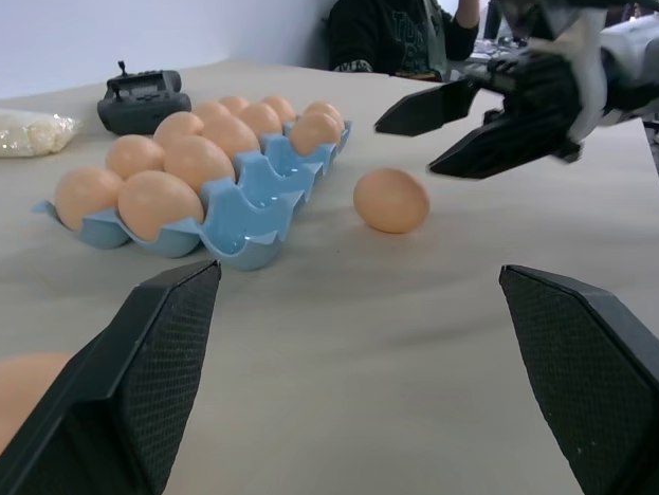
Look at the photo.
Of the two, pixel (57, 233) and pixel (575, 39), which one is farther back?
pixel (57, 233)
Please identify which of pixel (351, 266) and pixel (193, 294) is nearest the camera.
pixel (193, 294)
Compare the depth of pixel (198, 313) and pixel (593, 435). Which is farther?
pixel (198, 313)
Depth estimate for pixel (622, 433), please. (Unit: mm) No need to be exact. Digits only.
62
